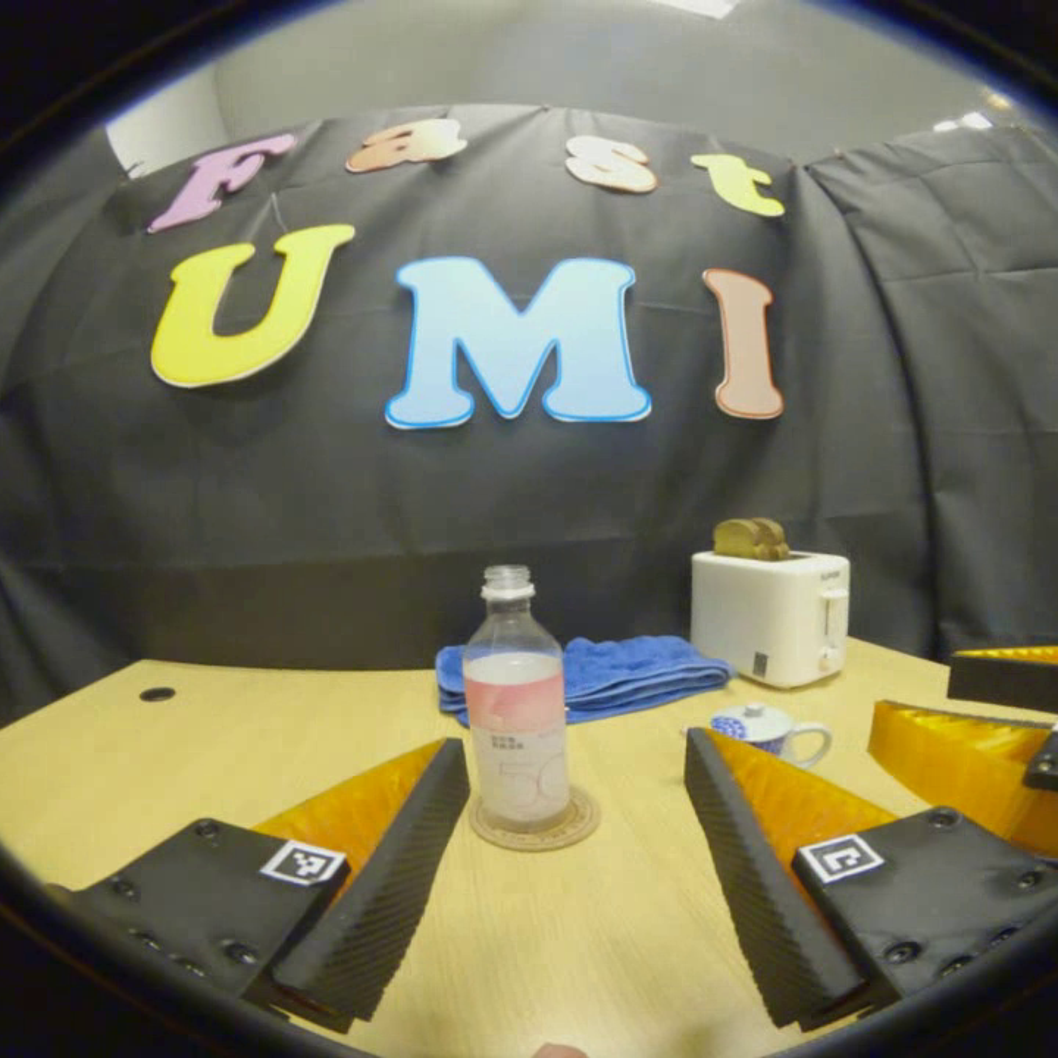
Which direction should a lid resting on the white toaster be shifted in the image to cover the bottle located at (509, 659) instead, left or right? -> left
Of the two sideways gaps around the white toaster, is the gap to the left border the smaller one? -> no
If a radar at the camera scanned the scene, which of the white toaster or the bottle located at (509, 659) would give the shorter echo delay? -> the bottle
